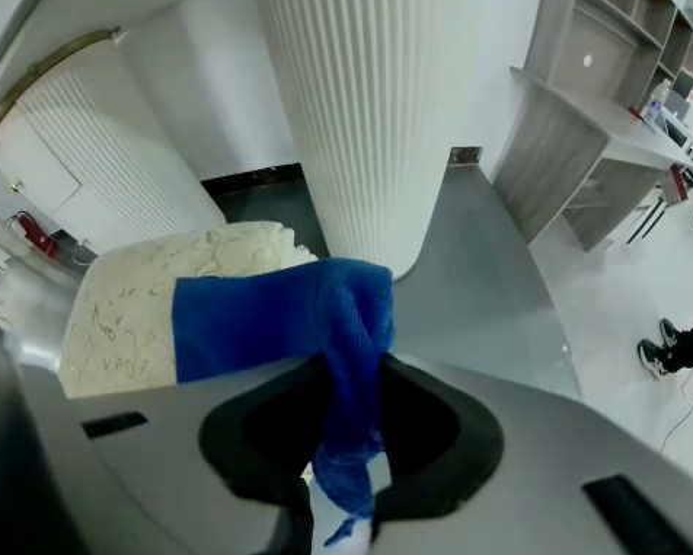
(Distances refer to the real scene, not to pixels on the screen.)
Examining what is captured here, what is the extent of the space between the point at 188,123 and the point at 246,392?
0.935 metres

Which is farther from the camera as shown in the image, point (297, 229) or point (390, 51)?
point (297, 229)

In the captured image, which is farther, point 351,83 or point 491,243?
point 491,243

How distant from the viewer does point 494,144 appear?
2.268ft

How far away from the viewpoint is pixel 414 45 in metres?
0.133

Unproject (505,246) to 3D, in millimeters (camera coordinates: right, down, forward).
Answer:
(521, -86, 617)

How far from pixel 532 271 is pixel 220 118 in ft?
3.818

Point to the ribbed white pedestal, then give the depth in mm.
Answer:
(351, 60), 155 mm

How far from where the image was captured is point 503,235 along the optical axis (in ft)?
2.083

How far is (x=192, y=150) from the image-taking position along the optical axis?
26.61 inches

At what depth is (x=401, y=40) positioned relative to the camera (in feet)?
0.422

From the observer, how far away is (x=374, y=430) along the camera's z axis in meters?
0.105

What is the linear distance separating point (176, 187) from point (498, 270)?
971 mm

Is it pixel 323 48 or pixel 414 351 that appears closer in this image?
pixel 323 48

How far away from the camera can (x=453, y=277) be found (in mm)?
598

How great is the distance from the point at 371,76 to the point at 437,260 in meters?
0.542

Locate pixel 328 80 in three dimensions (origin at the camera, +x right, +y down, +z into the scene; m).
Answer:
(-0.022, -0.212, 0.182)

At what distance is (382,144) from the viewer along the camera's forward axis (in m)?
0.245
